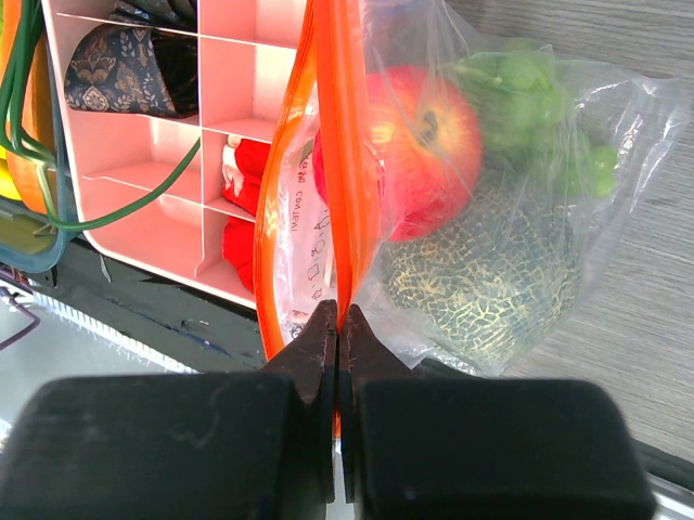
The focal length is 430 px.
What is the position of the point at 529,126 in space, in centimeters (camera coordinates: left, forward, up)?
(-11.8, 27.4, 8.7)

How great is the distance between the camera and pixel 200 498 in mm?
29

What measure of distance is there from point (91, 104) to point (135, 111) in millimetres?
29

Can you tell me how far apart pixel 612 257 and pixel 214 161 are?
297 mm

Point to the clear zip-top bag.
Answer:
(542,206)

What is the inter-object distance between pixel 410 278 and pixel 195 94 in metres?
0.220

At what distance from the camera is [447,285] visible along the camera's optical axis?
0.779ft

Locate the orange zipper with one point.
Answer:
(338, 163)

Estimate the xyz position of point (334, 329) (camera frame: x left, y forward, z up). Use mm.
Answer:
(4, 112, -18)

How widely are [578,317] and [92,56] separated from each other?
1.309 ft

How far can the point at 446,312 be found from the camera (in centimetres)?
24.1

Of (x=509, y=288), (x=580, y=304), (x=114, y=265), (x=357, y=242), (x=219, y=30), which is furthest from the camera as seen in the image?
(x=114, y=265)

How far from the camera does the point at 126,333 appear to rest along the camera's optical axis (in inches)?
21.13

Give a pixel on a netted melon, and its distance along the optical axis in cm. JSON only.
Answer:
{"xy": [477, 284], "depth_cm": 23.6}

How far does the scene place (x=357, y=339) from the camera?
10.3 cm

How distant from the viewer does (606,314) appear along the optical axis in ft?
1.024

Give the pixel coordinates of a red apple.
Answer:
(425, 142)

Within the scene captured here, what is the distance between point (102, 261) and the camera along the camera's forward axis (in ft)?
1.648

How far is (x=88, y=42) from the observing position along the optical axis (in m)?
0.297

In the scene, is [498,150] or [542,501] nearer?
[542,501]

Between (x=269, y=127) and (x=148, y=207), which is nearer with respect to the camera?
(x=269, y=127)
